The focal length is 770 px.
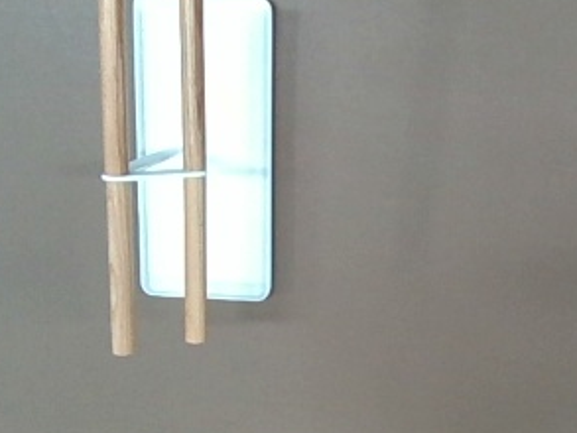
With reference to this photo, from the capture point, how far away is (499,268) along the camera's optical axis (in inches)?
23.38

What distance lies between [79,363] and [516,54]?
1.448 ft

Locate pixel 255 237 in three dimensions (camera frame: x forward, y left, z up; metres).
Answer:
(0.624, 0.025, -0.017)

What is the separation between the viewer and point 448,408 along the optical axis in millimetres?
625

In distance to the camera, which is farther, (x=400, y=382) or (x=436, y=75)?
(x=400, y=382)

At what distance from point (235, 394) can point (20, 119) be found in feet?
0.925

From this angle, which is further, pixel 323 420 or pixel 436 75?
pixel 323 420

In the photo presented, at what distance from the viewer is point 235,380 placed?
0.657 metres

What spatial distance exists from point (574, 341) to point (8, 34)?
51.0 cm

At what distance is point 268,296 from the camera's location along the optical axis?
25.04 inches

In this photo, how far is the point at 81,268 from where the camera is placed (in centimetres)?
66.3

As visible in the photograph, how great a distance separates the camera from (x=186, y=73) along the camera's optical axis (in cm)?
50.5

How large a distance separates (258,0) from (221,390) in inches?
12.59

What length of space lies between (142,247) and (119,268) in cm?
12.8

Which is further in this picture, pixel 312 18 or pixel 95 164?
pixel 95 164

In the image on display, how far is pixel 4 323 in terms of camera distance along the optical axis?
27.02 inches

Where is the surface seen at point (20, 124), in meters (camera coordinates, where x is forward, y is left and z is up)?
(0.649, 0.209, 0.073)

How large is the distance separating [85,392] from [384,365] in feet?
0.842

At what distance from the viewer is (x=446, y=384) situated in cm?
62.1

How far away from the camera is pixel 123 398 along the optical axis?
2.229 ft

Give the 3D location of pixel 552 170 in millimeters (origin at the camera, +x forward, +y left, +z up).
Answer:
(571, -205, 36)
